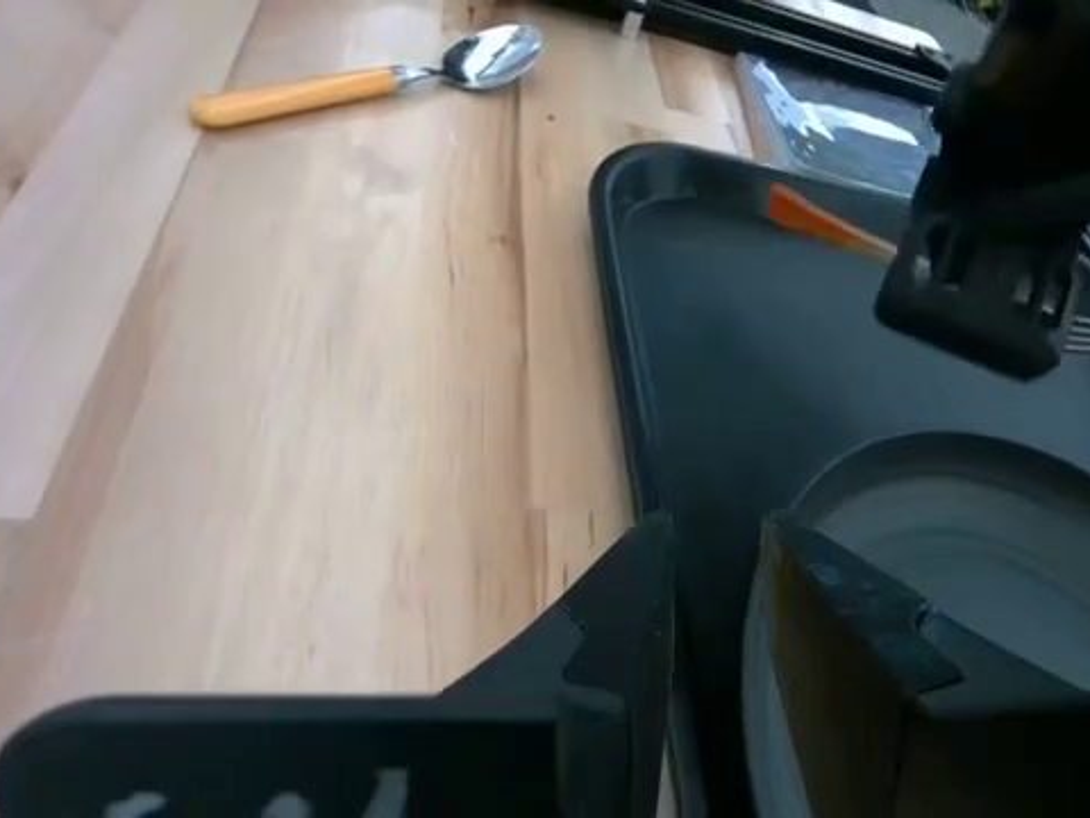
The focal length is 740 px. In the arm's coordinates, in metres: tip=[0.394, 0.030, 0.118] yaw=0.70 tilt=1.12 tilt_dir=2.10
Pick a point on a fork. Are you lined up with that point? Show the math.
Fork: pixel (832, 226)
Going straight down, the gripper lands at: (545, 780)
Gap right in the picture ≈ 0.132 m
Gap up in the picture ≈ 0.302 m
Picture right, in the arm's axes = (cos(yaw), sin(yaw)) = (cos(0.70), sin(0.70)) = (0.765, 0.644)
Picture up, in the arm's axes = (-sin(yaw), cos(yaw)) = (-0.644, 0.765)
Move = gap right * picture right + gap up * picture up = 0.132 * (0.765, 0.644) + 0.302 * (-0.644, 0.765) = (-0.094, 0.316) m
Goal = tip + move = (0.394, 0.030) + (-0.094, 0.316) = (0.300, 0.346) m
Length of the move = sqrt((-0.094)^2 + 0.316^2) = 0.330 m
Lined up (within 0.02 m)? 0.330 >= 0.02, so no
